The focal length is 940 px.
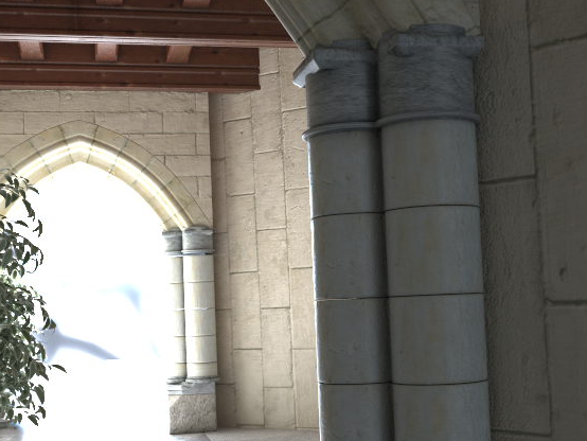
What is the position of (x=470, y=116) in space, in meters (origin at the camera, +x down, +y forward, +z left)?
(-0.27, 2.48, -0.47)

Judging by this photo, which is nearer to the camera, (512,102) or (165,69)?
(512,102)

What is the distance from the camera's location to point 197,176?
8.21m

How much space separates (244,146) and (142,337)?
8.69ft

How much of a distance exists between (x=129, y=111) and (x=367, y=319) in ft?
19.5

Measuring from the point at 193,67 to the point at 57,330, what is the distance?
128 inches

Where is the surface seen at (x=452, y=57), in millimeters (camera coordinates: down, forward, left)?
(-427, 2482, -420)

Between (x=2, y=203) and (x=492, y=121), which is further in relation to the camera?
(x=2, y=203)

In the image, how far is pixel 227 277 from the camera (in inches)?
328

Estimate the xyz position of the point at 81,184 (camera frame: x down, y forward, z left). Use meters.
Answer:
(-0.36, 9.83, 2.19)

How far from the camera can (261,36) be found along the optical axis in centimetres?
676

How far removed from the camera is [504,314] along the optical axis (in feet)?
8.27

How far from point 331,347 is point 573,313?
653mm

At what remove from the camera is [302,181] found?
26.1 ft

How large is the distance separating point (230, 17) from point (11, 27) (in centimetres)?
148

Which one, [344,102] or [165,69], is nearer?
[344,102]

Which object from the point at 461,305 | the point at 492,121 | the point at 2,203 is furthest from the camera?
the point at 2,203

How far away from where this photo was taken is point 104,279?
9.79 meters

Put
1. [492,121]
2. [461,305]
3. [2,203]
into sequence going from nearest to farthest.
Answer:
[461,305]
[492,121]
[2,203]

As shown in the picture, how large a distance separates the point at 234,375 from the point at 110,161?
7.05ft

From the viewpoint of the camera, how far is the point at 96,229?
32.2ft

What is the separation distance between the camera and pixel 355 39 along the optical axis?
2594 millimetres

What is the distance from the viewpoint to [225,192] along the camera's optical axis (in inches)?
331
